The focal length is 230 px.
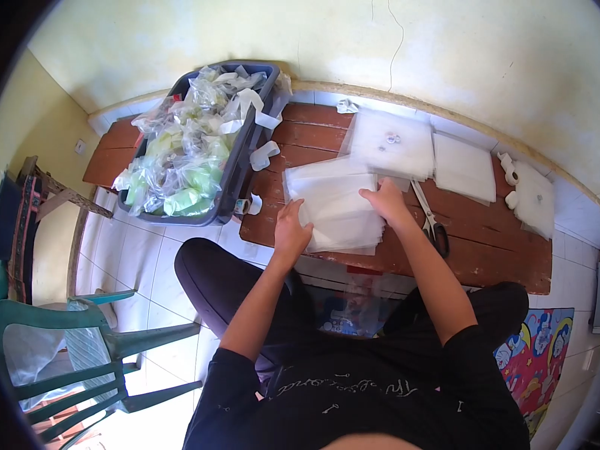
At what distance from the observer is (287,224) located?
0.463m

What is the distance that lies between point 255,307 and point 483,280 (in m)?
0.554

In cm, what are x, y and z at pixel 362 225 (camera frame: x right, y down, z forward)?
(14.2, 0.1, 51.1)

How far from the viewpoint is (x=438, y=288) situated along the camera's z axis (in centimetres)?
30.8

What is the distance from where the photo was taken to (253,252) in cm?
83.6

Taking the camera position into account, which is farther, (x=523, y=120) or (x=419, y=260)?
(x=523, y=120)

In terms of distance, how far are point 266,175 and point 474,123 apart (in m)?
0.641

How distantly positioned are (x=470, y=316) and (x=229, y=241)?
82.2cm

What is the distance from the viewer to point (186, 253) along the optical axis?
45.4 cm

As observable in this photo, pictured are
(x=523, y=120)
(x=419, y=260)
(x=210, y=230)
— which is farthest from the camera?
(x=210, y=230)

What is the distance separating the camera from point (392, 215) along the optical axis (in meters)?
0.387

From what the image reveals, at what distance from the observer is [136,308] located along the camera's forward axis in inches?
33.29

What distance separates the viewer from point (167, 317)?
832 mm

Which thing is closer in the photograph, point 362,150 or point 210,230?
point 362,150

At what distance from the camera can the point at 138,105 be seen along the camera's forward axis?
2.468 feet

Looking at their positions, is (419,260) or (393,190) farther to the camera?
(393,190)

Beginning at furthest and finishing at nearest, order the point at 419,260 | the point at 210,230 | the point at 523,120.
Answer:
the point at 210,230, the point at 523,120, the point at 419,260

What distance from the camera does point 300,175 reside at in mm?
560

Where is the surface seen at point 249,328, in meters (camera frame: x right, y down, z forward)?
(-0.093, 0.180, 0.369)

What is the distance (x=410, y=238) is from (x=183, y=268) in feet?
1.509

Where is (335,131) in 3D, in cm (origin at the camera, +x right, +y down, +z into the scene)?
(9.3, -25.6, 58.9)

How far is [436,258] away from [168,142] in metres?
0.627

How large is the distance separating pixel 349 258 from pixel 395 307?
0.370 m
